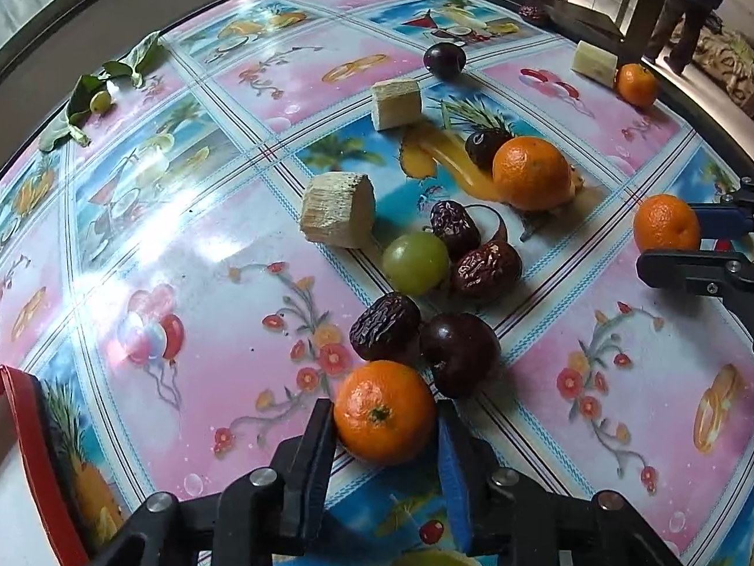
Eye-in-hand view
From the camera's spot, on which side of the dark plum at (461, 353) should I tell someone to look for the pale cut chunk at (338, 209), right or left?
left

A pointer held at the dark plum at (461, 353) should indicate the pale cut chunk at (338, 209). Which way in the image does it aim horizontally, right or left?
left

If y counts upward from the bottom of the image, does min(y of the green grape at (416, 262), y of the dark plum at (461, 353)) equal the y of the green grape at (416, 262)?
no

